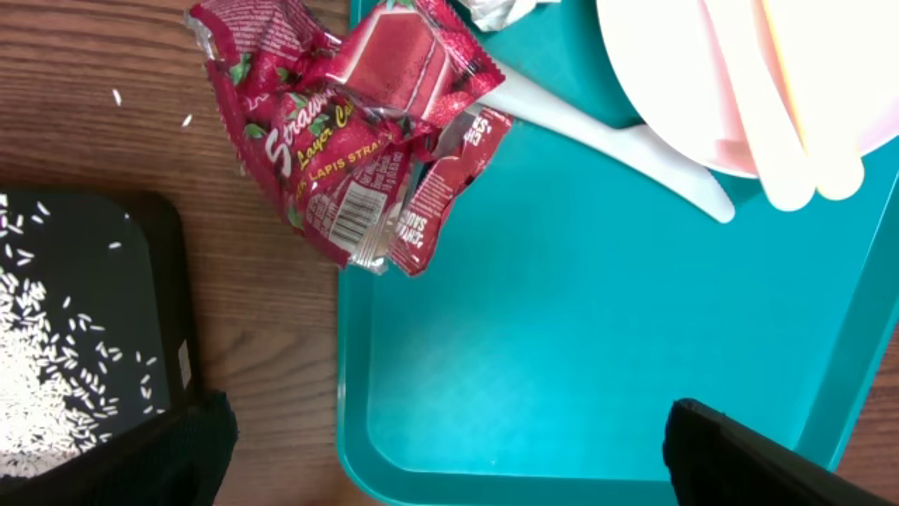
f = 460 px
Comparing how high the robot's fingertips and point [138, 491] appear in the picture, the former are higher.
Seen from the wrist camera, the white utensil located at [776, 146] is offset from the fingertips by 14.5 cm right.
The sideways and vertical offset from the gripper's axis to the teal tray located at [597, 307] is 8.1 cm right and 6.5 cm down.
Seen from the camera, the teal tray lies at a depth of 25.2 cm.
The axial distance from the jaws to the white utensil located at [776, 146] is 13.1 cm.
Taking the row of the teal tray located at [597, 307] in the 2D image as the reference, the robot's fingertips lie below it.
